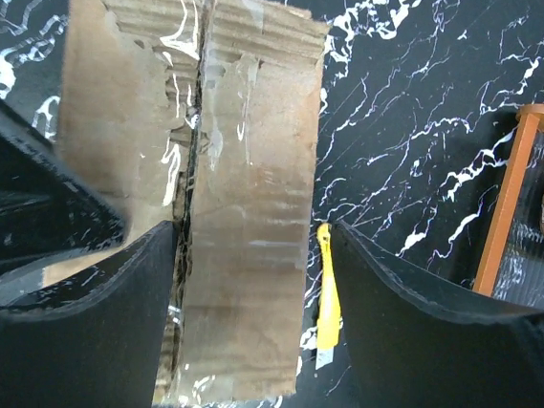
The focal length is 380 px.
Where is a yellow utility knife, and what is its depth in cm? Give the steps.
Position in the image: (327, 338)
Opposite edges: (328, 363), (329, 225)
Size in the image = √((329 - 328)² + (363 - 225)²) = 138 px
Real size ≈ 14.6 cm
Depth = focal length · real size / size in the image = 380 · 14.6 / 138 = 40.2 cm
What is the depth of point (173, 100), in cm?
14.7
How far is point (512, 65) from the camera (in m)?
0.449
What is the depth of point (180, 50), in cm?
14.9
